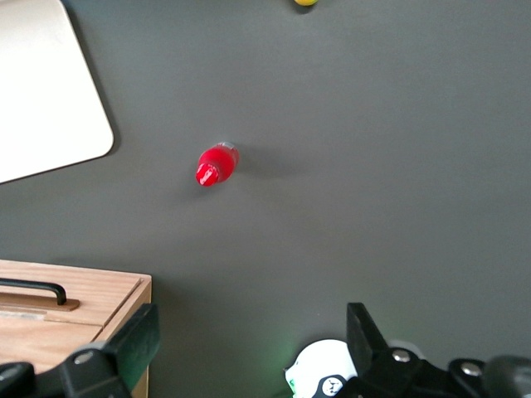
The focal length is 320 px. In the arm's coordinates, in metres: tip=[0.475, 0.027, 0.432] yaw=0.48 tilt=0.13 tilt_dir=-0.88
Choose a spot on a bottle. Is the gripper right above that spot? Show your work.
Bottle: pixel (218, 161)
Going straight down, the gripper lands at: (257, 168)
Offset right in the picture: about -0.055 m
Offset up in the picture: about 0.030 m
Picture right, in the arm's axes = (cos(yaw), sin(yaw)) = (cos(0.48), sin(0.48)) = (0.887, 0.462)
Picture up, in the arm's axes = (-sin(yaw), cos(yaw)) = (-0.462, 0.887)
Move = offset right * picture right + offset up * picture up = -0.055 * (0.887, 0.462) + 0.030 * (-0.462, 0.887) = (-0.063, 0.001) m
Goal = tip + move = (0.475, 0.027) + (-0.063, 0.001) = (0.412, 0.028) m
Distance to move = sqrt((-0.063)^2 + 0.001^2) = 0.063 m
Lined up (within 0.02 m)? 0.063 >= 0.02, so no
